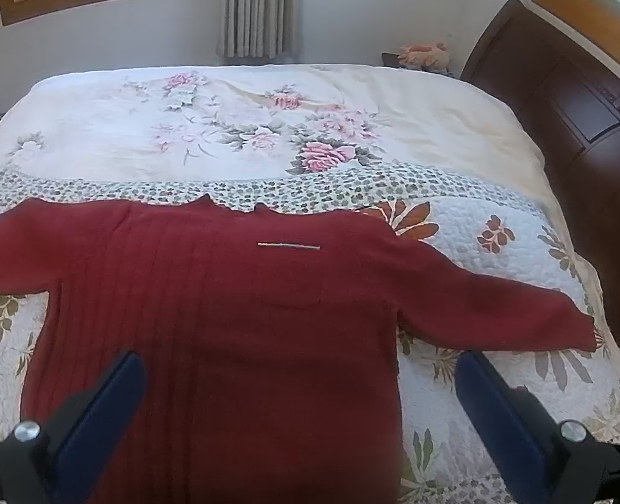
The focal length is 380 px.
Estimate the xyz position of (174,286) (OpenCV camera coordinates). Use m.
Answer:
(-0.166, 0.042, 0.434)

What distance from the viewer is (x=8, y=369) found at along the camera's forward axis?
0.353 meters

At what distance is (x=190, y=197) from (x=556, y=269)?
2.215 feet

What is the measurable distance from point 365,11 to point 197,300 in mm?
1855

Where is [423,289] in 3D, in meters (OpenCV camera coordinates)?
(0.165, 0.055, 0.524)

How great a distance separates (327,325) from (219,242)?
18.2cm

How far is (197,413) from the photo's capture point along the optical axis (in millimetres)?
350

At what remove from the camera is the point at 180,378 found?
36.7 centimetres

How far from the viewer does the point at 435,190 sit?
64.1 cm

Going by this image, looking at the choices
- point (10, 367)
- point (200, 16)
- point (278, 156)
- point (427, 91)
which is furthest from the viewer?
point (200, 16)

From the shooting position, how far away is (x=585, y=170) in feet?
2.875

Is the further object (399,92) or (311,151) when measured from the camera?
(399,92)

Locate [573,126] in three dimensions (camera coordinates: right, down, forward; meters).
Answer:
(0.839, -0.397, 0.920)

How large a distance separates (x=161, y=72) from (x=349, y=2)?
3.464 ft

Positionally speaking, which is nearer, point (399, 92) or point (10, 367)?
point (10, 367)

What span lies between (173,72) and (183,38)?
652 millimetres

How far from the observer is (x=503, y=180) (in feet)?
2.954

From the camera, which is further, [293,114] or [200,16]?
[200,16]

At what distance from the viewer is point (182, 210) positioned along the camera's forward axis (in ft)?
1.837

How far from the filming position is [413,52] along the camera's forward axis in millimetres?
1684

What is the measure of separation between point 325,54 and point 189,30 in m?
0.743

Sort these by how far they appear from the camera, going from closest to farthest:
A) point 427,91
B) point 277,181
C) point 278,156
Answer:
point 277,181 < point 278,156 < point 427,91

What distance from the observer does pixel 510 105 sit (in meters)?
1.184
